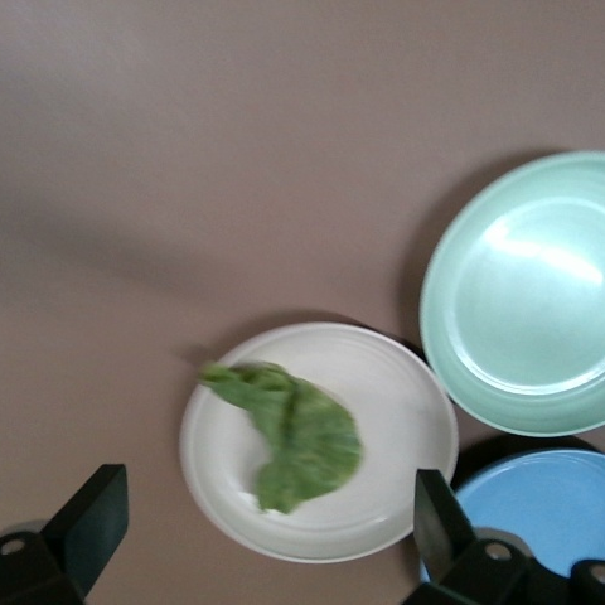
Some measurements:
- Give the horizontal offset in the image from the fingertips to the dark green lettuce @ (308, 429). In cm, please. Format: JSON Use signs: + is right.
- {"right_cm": 1.4}
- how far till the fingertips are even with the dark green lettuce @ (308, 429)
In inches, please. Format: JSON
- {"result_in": 7.4}
